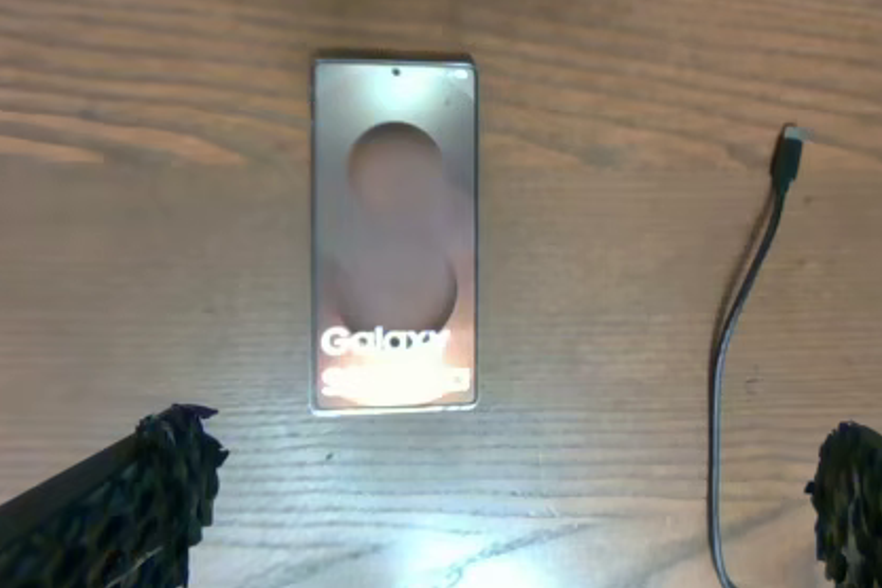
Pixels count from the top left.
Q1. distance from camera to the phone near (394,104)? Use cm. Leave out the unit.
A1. 32

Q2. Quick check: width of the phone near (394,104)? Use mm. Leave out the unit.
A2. 76

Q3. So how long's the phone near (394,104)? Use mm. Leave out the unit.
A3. 163

